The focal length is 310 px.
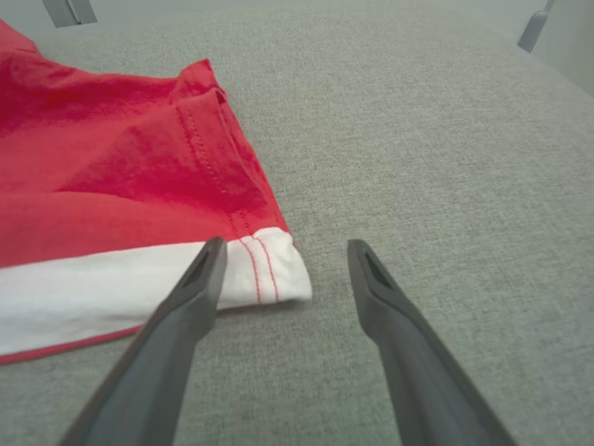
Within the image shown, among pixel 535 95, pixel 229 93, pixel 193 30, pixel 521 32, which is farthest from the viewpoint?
pixel 521 32

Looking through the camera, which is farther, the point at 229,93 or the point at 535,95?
the point at 535,95

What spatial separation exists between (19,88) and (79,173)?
0.071 metres

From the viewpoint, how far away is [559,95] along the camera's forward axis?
20.7 cm

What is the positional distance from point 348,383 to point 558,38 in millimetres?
1052

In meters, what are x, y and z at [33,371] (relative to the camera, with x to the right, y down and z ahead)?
(-0.087, 0.049, 0.092)

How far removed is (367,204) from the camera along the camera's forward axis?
0.137 m

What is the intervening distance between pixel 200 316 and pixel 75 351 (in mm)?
56

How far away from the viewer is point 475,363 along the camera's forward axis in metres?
0.100

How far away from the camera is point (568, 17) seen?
71.6 cm

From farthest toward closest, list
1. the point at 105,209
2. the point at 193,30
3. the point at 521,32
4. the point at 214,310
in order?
the point at 521,32
the point at 193,30
the point at 105,209
the point at 214,310

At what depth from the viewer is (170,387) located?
0.208ft

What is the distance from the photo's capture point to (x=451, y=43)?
0.826ft

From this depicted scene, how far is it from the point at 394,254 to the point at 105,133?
151 millimetres

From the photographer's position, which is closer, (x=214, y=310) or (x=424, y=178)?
(x=214, y=310)

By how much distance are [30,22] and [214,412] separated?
733mm

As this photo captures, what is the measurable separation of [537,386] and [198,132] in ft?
0.473

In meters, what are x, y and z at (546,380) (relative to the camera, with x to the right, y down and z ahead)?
(0.078, 0.049, 0.098)

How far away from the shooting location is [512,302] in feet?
0.370

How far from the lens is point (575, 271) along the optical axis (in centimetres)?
12.1

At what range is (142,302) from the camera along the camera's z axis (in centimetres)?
9.7

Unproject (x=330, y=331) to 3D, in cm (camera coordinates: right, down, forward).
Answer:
(1.1, 3.6, 10.4)
